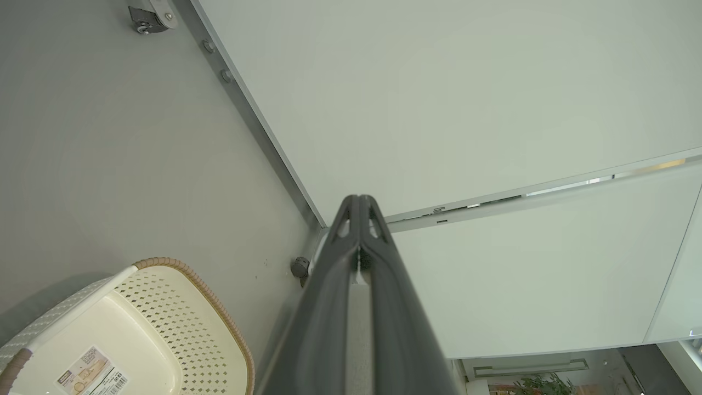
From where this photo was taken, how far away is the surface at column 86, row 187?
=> 43.0 cm
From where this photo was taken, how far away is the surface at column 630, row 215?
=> 82.9 cm
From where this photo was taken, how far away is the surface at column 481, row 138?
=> 76.3 cm
